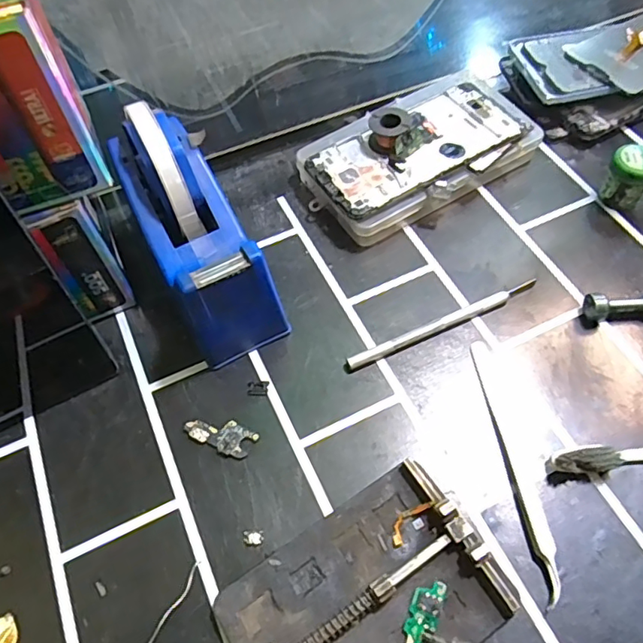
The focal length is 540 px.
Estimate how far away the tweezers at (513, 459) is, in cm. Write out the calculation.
Edges: (481, 342), (559, 600)
True span across the line of sight ≈ 15.2 cm
Span in the image = √((559 − 481)² + (600 − 342)²) = 270 px
Depth = focal length × true span ÷ span in the image = 540 × 15.2 ÷ 270 = 30.4 cm
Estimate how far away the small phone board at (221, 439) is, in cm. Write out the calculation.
Edges: (185, 422), (247, 454)
True span across the line of sight ≈ 4.1 cm
Span in the image = √((247 − 185)² + (454 − 422)²) = 70 px
Depth = focal length × true span ÷ span in the image = 540 × 4.1 ÷ 70 = 31.6 cm
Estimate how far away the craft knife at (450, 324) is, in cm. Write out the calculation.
Edges: (345, 367), (534, 285)
True span across the line of sight ≈ 13.4 cm
Span in the image = √((534 − 345)² + (367 − 285)²) = 206 px
Depth = focal length × true span ÷ span in the image = 540 × 13.4 ÷ 206 = 35.1 cm
